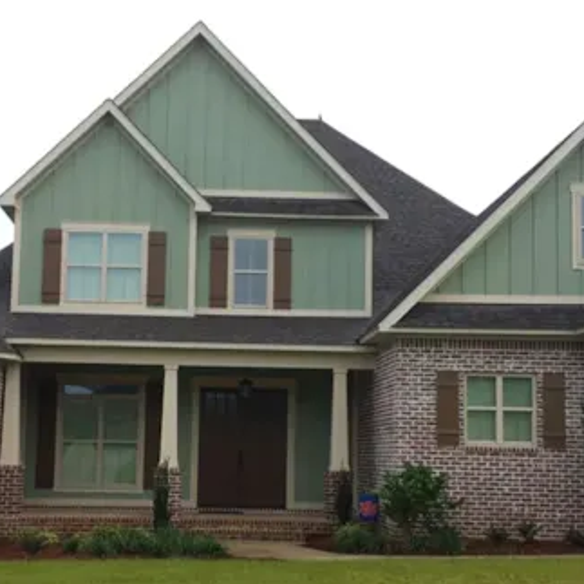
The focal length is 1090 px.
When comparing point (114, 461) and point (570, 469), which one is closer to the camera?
point (570, 469)

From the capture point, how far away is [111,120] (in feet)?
65.6

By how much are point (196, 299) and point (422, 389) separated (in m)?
4.98

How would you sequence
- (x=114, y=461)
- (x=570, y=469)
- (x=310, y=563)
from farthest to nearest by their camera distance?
(x=114, y=461) → (x=570, y=469) → (x=310, y=563)

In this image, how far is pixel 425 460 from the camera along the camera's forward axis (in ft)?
57.3

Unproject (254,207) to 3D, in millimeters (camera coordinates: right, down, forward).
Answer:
(-713, -1589, 20568)

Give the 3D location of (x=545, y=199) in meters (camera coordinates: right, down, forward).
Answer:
(4.22, -1.53, 18.42)

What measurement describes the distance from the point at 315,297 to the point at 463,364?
3868 mm

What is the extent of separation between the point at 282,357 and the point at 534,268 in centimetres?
457

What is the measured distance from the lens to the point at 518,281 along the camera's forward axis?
18.2 metres

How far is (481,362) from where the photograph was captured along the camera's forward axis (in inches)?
699

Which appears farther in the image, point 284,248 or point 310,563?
point 284,248

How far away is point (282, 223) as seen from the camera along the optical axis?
2069 cm

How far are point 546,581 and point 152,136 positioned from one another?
11973 millimetres

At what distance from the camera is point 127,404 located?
20.8m

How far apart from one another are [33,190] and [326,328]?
5.91 meters

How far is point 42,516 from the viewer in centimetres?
1834

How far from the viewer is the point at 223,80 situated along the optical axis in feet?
69.1

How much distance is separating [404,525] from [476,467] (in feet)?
5.39

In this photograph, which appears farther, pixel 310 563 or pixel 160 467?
pixel 160 467

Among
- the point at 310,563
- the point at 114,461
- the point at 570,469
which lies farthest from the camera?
the point at 114,461

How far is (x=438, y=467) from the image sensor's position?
1743cm

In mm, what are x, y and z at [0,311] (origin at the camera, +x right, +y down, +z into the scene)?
(-5289, 361, 19803)
